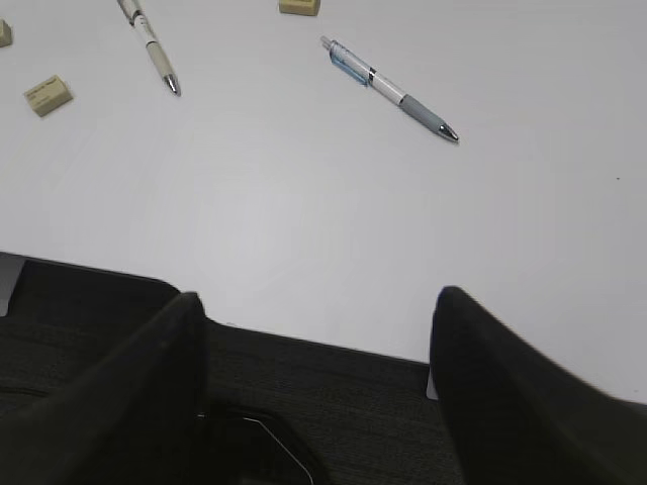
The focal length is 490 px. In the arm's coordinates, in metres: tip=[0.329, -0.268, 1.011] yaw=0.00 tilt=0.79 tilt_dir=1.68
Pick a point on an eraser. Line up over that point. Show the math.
Eraser: pixel (47, 93)
Going straight down, the gripper lands at: (361, 399)
Error right in the image ≈ -0.246 m
Error up in the image ≈ 0.233 m
Image right, in the arm's axes = (cos(yaw), sin(yaw)) = (cos(0.00), sin(0.00)) = (1.000, 0.000)
Image up, in the arm's axes = (-sin(yaw), cos(yaw)) = (0.000, 1.000)
Move = error right × image right + error up × image up = -0.246 × (1.000, 0.000) + 0.233 × (0.000, 1.000) = (-0.246, 0.233) m
New position = tip + move = (0.329, -0.268) + (-0.246, 0.233) = (0.083, -0.035) m
Length of the move = √((-0.246)² + 0.233²) = 0.339 m
Lined up already (within 0.02 m)? 0.339 ≥ 0.02, so no
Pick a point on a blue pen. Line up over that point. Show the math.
Blue pen: pixel (389, 90)
Going straight down, the gripper lands at: (361, 399)
Error right in the image ≈ 0.039 m
Error up in the image ≈ 0.224 m
Image right, in the arm's axes = (cos(yaw), sin(yaw)) = (cos(0.00), sin(0.00)) = (1.000, 0.000)
Image up, in the arm's axes = (-sin(yaw), cos(yaw)) = (0.000, 1.000)
Move = error right × image right + error up × image up = 0.039 × (1.000, 0.000) + 0.224 × (0.000, 1.000) = (0.039, 0.224) m
New position = tip + move = (0.329, -0.268) + (0.039, 0.224) = (0.368, -0.044) m
Length of the move = √(0.039² + 0.224²) = 0.227 m
Lined up already (within 0.02 m)? 0.227 ≥ 0.02, so no
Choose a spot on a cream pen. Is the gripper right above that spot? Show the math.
Cream pen: pixel (153, 45)
Going straight down, the gripper lands at: (361, 399)
Error right in the image ≈ -0.161 m
Error up in the image ≈ 0.277 m
Image right, in the arm's axes = (cos(yaw), sin(yaw)) = (cos(0.00), sin(0.00)) = (1.000, 0.000)
Image up, in the arm's axes = (-sin(yaw), cos(yaw)) = (0.000, 1.000)
Move = error right × image right + error up × image up = -0.161 × (1.000, 0.000) + 0.277 × (0.000, 1.000) = (-0.161, 0.277) m
New position = tip + move = (0.329, -0.268) + (-0.161, 0.277) = (0.168, 0.009) m
Length of the move = √((-0.161)² + 0.277²) = 0.320 m
Lined up (within 0.02 m)? 0.320 ≥ 0.02, so no
